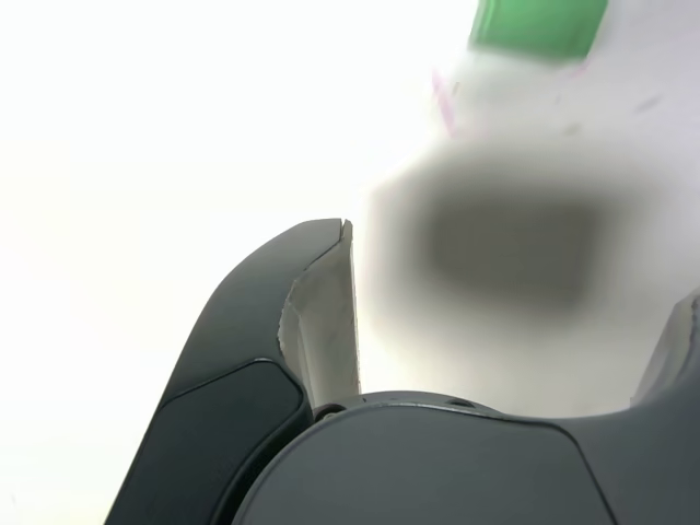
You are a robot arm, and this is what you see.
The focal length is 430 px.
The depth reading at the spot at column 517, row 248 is 8.8 inches.
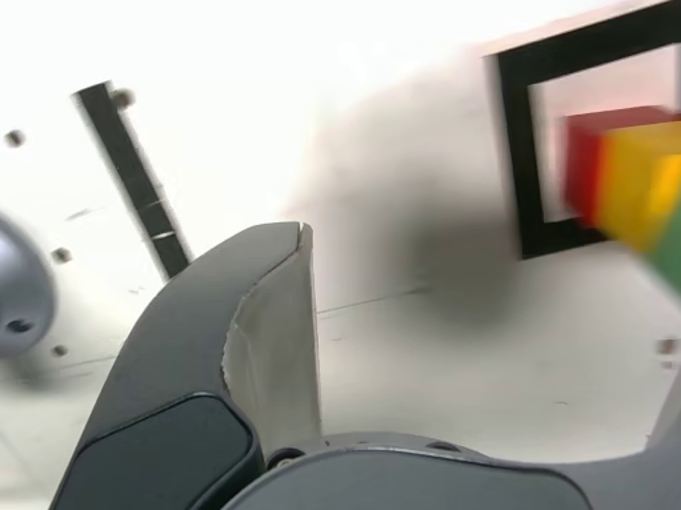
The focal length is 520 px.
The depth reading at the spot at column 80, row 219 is 10.7 inches.
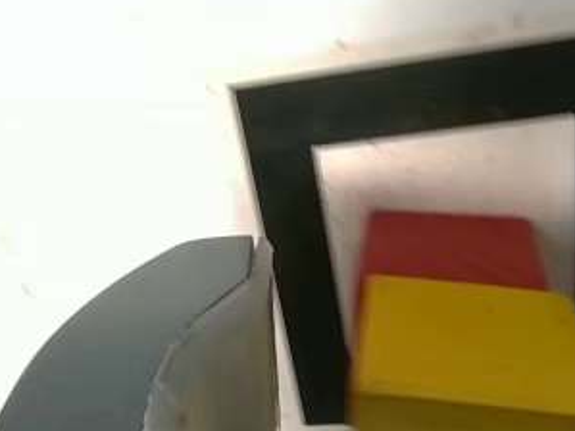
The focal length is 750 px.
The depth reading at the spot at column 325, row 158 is 7.6 inches.
